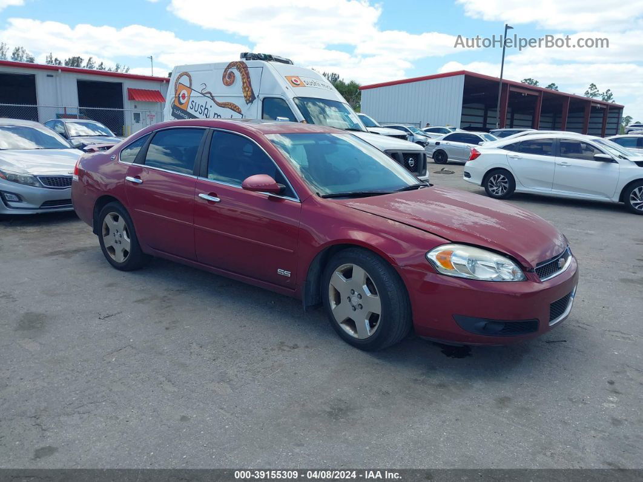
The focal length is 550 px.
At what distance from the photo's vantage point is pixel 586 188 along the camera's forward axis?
35.2 feet

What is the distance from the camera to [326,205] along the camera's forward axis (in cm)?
400

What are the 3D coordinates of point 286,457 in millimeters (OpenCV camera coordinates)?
(-171, 1059, 2680)

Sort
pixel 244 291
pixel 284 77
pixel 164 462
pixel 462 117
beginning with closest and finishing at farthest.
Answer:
pixel 164 462, pixel 244 291, pixel 284 77, pixel 462 117

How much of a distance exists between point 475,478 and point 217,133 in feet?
11.3

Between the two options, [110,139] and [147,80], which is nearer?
[110,139]

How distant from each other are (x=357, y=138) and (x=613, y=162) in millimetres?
7445

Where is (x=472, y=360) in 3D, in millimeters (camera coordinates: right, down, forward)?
(1050, 829, 3801)

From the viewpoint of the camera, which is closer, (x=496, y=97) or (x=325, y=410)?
(x=325, y=410)

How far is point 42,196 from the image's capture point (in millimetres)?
7793

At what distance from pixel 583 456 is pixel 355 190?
2.43 m

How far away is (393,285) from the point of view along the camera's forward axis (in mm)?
3592

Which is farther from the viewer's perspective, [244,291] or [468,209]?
[244,291]

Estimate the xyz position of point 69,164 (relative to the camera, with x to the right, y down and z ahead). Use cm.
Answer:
(-388, -117, 841)

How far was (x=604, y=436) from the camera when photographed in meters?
2.90

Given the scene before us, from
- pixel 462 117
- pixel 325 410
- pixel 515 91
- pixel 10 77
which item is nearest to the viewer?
pixel 325 410

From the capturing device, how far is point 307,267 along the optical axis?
13.2 ft

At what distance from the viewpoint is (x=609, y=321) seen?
4551 millimetres

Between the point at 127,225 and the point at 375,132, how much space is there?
849 cm

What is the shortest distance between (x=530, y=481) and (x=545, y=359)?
4.74 feet

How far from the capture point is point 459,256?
3471mm

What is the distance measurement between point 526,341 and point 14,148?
8.29 metres

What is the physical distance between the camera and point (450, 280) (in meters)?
3.43
